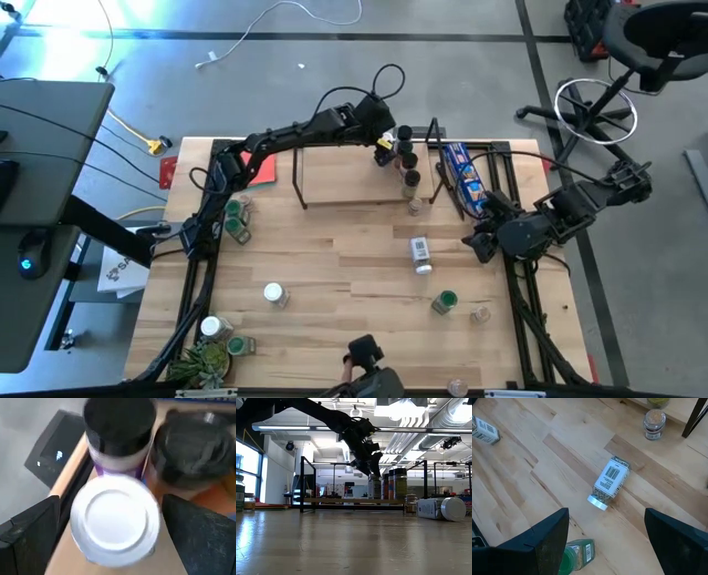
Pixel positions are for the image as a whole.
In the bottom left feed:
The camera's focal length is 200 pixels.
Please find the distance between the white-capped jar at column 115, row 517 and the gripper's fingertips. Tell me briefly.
I'd put it at 2.5 cm.
